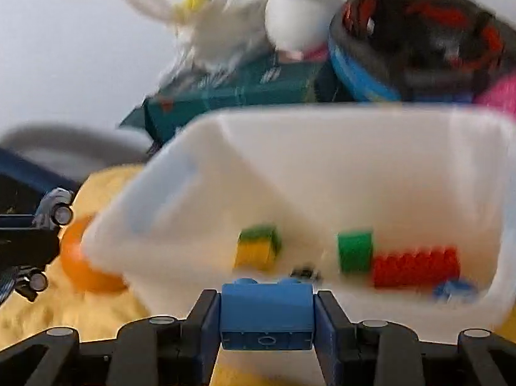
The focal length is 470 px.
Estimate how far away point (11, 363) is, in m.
0.076
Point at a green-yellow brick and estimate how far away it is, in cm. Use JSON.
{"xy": [257, 246], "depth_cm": 44.3}
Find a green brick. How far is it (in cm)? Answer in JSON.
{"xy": [355, 250], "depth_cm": 39.2}
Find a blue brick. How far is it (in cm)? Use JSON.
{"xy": [268, 316], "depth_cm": 12.9}
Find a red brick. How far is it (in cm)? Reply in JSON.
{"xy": [416, 268], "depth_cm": 37.3}
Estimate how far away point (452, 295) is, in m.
0.342
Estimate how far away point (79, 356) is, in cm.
8.5
